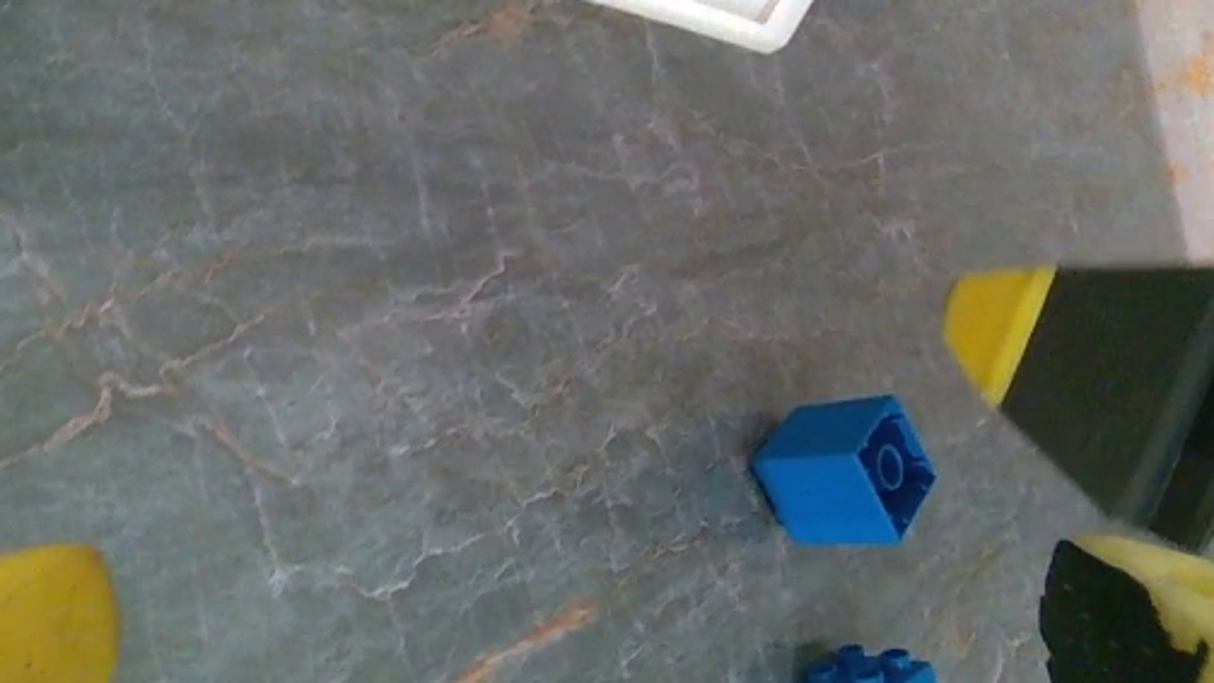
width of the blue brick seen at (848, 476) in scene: 0.05 meters
